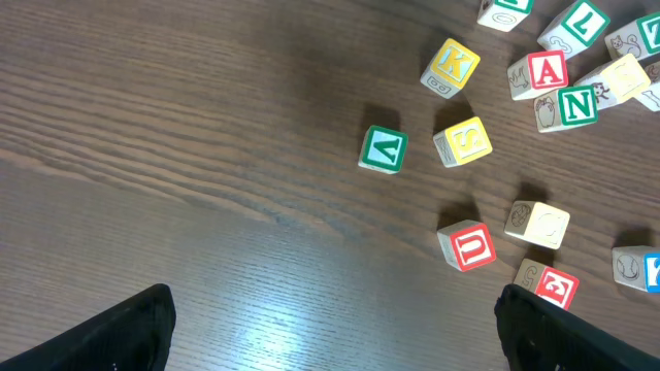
Straight-line distance, the yellow cube seen at (624, 75) to the yellow block seen at (455, 63): 13.4 cm.
